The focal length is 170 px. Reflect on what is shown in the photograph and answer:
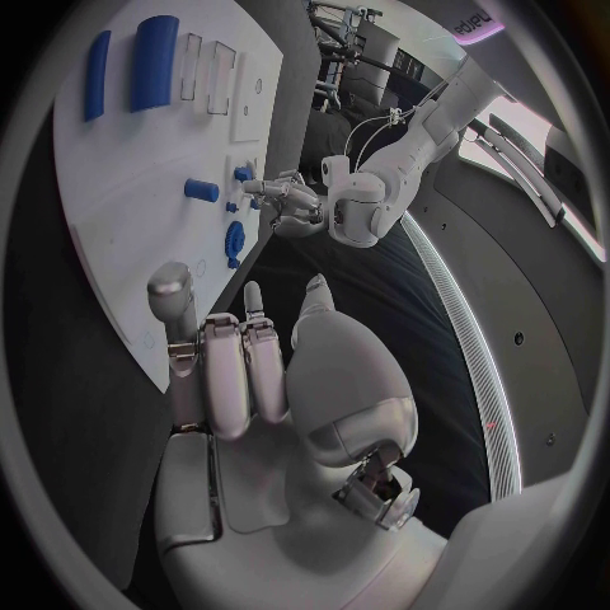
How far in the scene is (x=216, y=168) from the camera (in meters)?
0.19

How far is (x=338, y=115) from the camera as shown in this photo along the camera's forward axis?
1.05 metres

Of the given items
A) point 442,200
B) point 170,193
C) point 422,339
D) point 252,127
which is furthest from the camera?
point 442,200

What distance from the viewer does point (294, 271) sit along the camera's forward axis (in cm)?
107.7

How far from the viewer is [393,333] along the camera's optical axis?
1023mm

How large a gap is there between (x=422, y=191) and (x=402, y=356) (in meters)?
2.59

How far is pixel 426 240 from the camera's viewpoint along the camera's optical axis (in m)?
1.93

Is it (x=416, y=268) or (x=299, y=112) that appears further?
(x=416, y=268)

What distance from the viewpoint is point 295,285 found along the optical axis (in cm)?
101.3

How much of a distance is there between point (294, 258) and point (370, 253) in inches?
32.06

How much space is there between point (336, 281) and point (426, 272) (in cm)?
148.7

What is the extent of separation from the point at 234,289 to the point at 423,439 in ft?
3.49

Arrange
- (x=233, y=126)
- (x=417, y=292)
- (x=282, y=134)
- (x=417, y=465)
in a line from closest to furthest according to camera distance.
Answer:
(x=233, y=126), (x=282, y=134), (x=417, y=465), (x=417, y=292)

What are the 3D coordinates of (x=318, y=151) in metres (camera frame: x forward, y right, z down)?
(1.125, 0.140, -0.952)

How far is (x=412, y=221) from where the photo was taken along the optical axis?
2.37 meters

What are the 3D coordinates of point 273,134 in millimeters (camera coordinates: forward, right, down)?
(338, -65, -336)

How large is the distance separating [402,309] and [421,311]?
10.31 inches

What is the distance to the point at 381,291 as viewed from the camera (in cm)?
123.3

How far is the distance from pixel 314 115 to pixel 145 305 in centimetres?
147.3

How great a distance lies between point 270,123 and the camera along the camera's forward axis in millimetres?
281

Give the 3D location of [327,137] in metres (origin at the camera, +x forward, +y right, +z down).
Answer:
(1.060, 0.205, -1.020)

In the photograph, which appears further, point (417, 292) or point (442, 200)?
point (442, 200)

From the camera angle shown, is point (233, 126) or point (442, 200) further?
point (442, 200)
